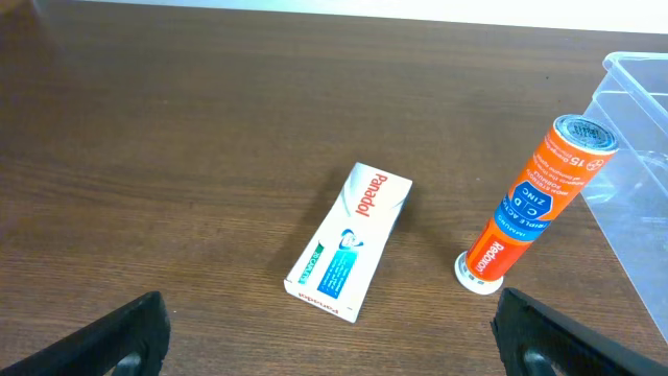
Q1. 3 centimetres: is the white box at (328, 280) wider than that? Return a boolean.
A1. True

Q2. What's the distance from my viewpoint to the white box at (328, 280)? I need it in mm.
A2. Approx. 216 millimetres.

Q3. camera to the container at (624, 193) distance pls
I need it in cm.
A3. Approx. 26.2 centimetres.

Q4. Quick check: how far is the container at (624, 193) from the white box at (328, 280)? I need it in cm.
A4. Approx. 24.2 centimetres.

